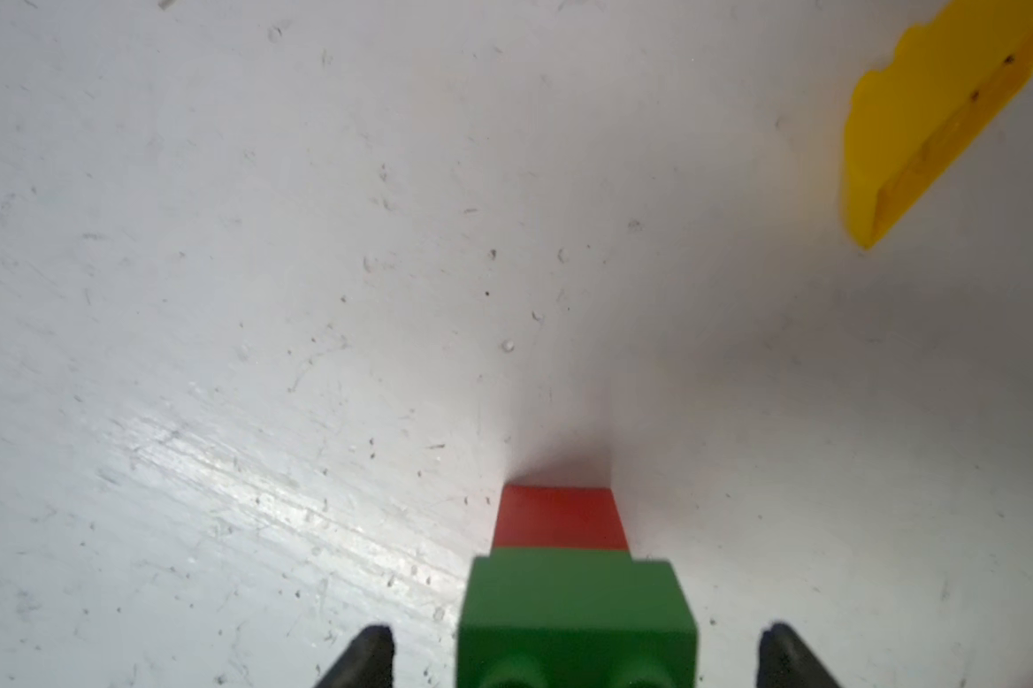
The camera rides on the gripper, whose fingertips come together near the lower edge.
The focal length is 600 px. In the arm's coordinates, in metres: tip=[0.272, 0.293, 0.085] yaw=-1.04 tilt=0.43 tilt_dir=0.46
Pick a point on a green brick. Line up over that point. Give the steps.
Green brick: at (578, 638)
Going straight down, the gripper lands at: (581, 657)
Offset right in the picture ≈ -0.001 m
Offset up in the picture ≈ 0.014 m
Picture right, in the arm's axes = (cos(yaw), sin(yaw)) = (cos(-1.04), sin(-1.04)) = (0.506, -0.862)
Picture up, in the arm's axes = (-sin(yaw), cos(yaw)) = (0.862, 0.506)
Move = offset right · picture right + offset up · picture up = -0.001 · (0.506, -0.862) + 0.014 · (0.862, 0.506) = (0.012, 0.008) m
New position = tip + move = (0.272, 0.293) + (0.012, 0.008) = (0.284, 0.301) m
Distance to move = √(0.012² + 0.008²) = 0.014 m
Already lined up (within 0.02 m)? 0.014 < 0.02, so yes
